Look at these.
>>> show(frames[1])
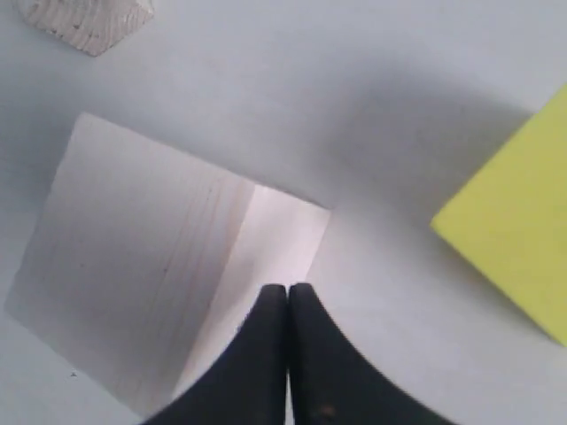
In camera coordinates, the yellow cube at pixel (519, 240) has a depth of 11.4 cm.
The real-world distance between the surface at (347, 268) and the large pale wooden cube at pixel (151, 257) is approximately 9.1 cm.
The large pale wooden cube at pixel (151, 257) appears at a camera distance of 13.8 cm.
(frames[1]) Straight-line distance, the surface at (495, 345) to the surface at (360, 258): 6.1 cm.
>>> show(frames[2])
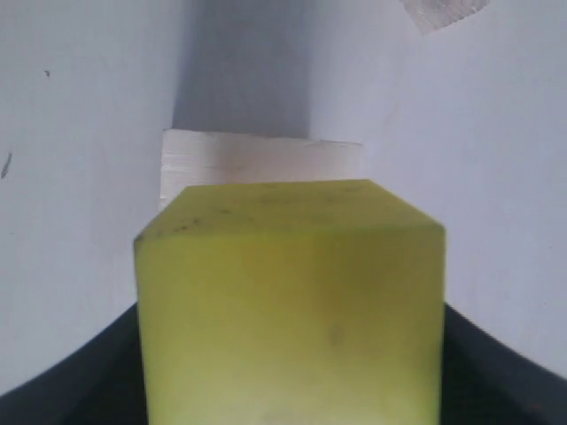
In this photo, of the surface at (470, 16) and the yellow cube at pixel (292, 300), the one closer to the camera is the yellow cube at pixel (292, 300).
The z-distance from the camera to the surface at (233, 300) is 7.7 cm.
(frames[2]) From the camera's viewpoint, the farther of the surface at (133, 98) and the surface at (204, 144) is the surface at (133, 98).
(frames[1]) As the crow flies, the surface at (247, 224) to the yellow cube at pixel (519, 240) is 7.3 cm.
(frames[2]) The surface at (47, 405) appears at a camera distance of 6.4 cm.
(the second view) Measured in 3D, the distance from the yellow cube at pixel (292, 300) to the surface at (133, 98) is 19.3 cm.
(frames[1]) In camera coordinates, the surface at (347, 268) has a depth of 19.4 cm.
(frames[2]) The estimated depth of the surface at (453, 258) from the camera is 28.9 cm.
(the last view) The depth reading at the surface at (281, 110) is 25.4 cm.
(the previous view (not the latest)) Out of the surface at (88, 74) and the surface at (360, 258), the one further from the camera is the surface at (88, 74).
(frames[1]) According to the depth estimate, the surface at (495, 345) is 16.9 cm from the camera.
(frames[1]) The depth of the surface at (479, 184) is 11.9 cm.
